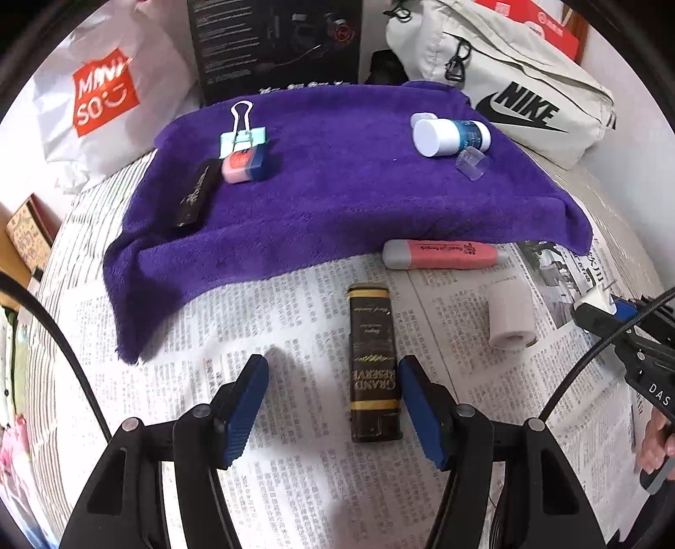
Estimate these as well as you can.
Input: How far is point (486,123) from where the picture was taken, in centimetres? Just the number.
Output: 19.9
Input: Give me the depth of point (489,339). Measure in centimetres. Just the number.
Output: 12.4
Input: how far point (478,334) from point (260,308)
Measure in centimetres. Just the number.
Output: 12.3
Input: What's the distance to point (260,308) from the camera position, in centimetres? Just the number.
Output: 13.6
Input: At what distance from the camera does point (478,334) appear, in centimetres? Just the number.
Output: 13.0
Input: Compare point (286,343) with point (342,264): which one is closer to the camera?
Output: point (286,343)
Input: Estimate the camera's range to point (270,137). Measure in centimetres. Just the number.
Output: 21.2
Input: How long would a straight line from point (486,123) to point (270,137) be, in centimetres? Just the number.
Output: 22.9
